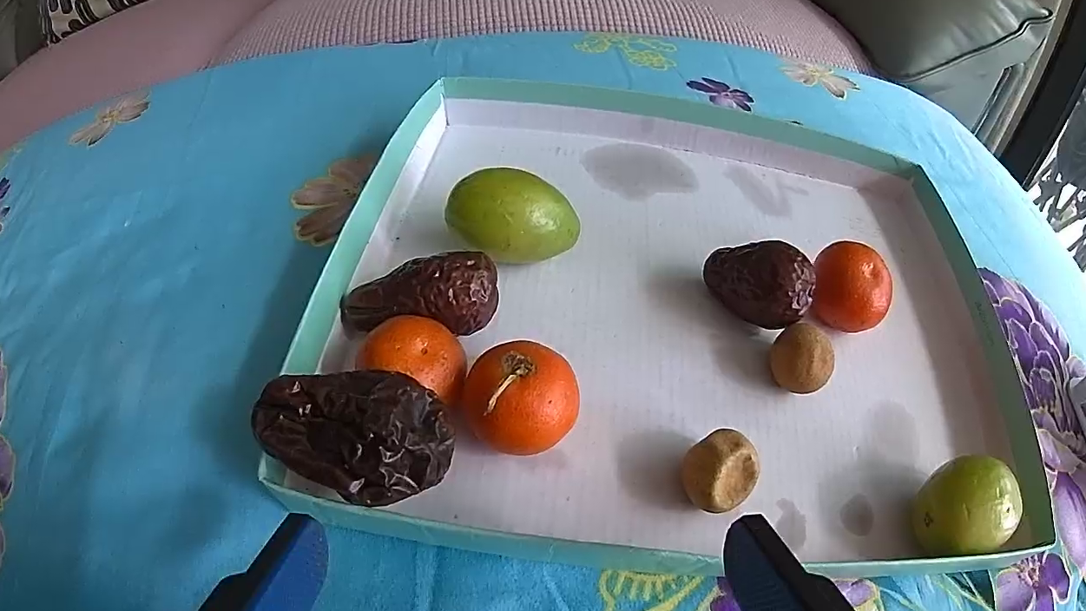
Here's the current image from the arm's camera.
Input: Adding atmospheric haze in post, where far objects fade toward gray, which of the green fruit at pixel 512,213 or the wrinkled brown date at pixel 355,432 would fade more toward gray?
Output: the green fruit
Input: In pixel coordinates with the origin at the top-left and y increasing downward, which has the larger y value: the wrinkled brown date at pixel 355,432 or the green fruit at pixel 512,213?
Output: the wrinkled brown date
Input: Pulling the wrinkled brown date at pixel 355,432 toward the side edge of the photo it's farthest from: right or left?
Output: right
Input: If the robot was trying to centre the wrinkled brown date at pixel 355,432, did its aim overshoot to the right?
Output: yes
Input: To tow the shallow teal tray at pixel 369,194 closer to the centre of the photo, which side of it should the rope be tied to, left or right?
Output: right
